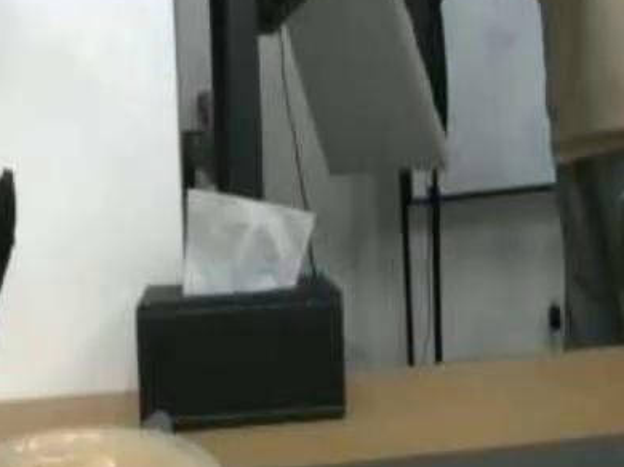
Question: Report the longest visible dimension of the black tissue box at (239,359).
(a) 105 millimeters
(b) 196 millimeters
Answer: (b) 196 millimeters

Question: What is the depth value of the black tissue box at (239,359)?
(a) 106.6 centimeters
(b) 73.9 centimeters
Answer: (b) 73.9 centimeters

